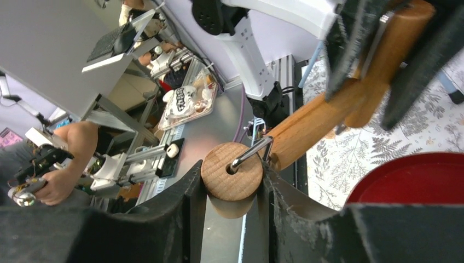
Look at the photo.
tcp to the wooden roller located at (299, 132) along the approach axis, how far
roughly 10 mm

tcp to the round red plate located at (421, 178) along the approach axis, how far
roughly 126 mm

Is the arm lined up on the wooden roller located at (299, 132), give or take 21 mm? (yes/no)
no

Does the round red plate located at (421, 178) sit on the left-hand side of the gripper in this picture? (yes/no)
no

